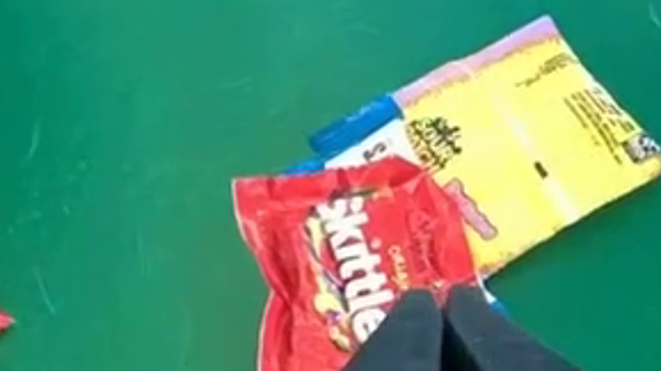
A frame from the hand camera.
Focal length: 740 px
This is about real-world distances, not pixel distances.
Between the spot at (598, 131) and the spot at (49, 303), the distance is 202 millimeters.
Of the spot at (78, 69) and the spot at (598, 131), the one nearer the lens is the spot at (598, 131).
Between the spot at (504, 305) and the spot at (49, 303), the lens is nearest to the spot at (504, 305).
